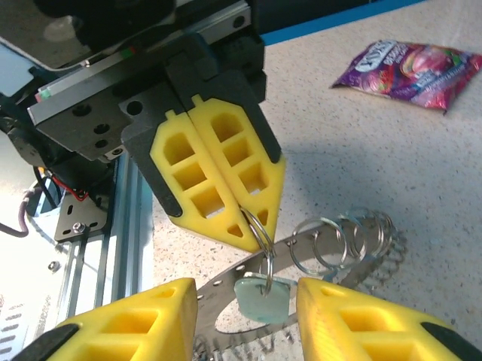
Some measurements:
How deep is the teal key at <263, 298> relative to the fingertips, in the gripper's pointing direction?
0.017 m
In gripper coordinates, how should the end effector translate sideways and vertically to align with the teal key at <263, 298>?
0.007 m to the right, 0.022 m down
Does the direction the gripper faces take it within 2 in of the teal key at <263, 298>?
yes
